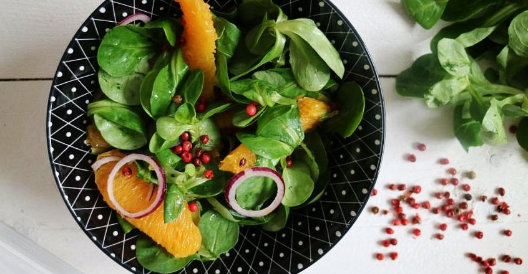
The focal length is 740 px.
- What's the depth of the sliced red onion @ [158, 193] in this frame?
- 0.40 m
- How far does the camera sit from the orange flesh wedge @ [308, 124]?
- 0.42 m
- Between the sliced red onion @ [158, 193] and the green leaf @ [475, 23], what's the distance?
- 0.22 m
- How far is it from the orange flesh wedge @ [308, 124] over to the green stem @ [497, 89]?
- 0.13 m
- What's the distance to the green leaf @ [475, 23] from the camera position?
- 0.45 m
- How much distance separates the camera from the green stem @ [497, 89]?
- 0.45 m
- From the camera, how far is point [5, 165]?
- 0.46 m
